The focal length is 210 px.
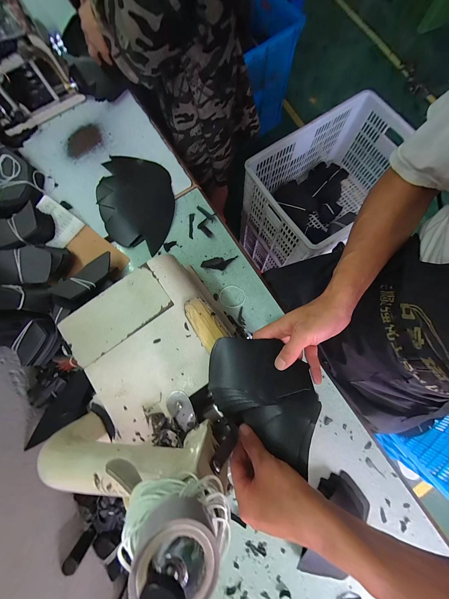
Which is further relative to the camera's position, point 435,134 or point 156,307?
point 156,307

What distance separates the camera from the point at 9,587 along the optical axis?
27.5 centimetres

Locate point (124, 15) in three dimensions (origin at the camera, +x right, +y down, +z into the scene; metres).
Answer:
(-0.173, -0.489, 0.367)

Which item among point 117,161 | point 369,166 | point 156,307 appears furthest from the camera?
point 369,166

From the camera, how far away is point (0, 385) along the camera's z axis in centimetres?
39.9

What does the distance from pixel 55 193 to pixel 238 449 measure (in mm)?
706

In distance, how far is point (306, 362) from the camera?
0.319 metres

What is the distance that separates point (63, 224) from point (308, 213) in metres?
0.942

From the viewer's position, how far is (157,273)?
0.358 metres

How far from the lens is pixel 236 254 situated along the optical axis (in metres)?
0.506

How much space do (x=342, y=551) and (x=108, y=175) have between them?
762 millimetres

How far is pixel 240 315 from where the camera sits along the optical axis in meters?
0.484

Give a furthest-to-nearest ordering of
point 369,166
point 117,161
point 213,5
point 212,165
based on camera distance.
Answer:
point 369,166 → point 212,165 → point 117,161 → point 213,5

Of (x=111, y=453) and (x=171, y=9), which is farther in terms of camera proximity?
(x=171, y=9)

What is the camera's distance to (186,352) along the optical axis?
334 millimetres

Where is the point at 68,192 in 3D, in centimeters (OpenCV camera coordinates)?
(-39.8, -27.4, 54.4)

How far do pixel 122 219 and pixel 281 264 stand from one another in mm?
691

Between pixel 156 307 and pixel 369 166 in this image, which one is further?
pixel 369 166

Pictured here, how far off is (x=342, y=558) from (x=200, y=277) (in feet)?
1.485

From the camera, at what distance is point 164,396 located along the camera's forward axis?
0.325 meters

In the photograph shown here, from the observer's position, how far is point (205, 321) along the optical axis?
0.344 metres

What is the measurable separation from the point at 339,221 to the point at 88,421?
110.4 centimetres

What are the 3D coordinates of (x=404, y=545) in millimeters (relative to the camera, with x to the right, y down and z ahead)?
(179, 244, 211)
